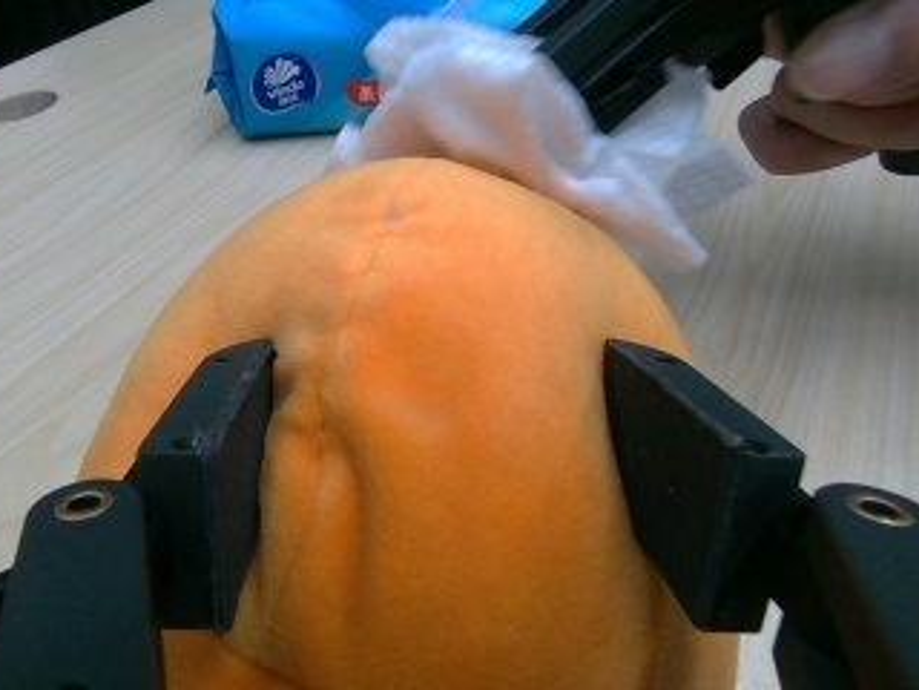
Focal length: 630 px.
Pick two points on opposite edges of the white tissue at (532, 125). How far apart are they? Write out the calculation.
Physical span ≈ 8.5 cm
Edge pixels: (379, 82), (741, 185)
Apparent span = √((741 - 379)² + (185 - 82)²) = 376 px
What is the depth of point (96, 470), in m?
0.096
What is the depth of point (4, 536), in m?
0.183
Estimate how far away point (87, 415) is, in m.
0.213
